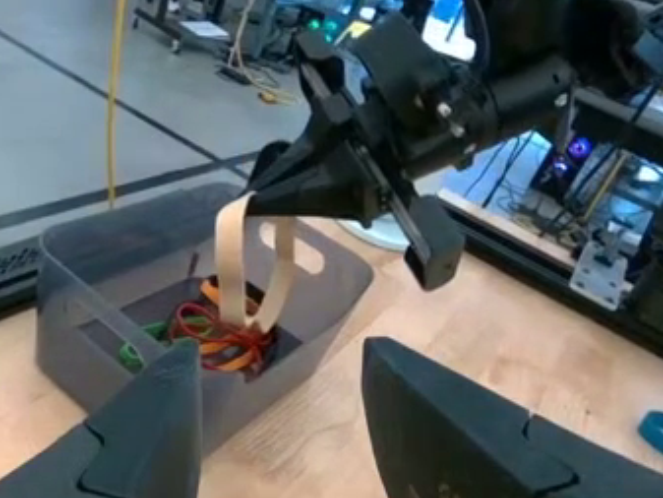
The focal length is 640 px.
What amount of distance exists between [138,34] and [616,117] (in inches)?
154.25

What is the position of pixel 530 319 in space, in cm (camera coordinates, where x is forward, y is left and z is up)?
(66.5, -19.0, -6.9)

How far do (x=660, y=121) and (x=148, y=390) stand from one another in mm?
1324

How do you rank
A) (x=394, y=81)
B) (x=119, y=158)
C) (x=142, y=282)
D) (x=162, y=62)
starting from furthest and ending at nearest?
(x=162, y=62) > (x=119, y=158) > (x=142, y=282) > (x=394, y=81)

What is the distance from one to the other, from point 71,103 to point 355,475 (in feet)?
9.73

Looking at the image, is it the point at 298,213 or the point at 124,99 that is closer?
the point at 298,213

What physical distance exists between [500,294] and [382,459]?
61.9 centimetres

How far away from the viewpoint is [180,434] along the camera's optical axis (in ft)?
0.25

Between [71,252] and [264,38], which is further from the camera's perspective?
[264,38]

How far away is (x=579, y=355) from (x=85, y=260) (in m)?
0.47

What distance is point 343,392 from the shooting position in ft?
1.48

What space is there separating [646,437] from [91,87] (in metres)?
3.20

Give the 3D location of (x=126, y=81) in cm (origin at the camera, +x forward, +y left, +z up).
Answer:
(350.0, 116.8, 95.9)

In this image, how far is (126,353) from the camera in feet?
1.00

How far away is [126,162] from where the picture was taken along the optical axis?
262.2 centimetres

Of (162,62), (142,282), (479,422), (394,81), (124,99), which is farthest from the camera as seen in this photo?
(162,62)

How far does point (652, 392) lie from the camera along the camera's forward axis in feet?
2.07

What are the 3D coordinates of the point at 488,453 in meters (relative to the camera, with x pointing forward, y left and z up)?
(0.069, -0.016, -0.021)

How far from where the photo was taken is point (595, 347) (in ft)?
2.19

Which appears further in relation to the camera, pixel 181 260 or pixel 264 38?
pixel 264 38

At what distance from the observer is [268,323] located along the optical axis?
1.422ft

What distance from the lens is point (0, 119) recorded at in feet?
8.23

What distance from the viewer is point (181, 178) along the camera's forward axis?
2.69 metres
